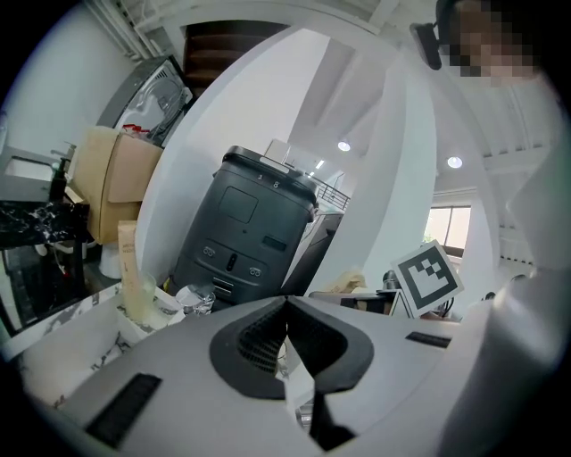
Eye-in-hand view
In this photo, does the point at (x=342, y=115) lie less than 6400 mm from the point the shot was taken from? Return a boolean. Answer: true
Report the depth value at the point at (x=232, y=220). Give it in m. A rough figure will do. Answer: about 0.57 m
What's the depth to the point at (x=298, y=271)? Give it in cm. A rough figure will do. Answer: about 97 cm
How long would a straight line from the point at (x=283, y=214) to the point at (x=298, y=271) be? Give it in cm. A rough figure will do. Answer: about 54 cm
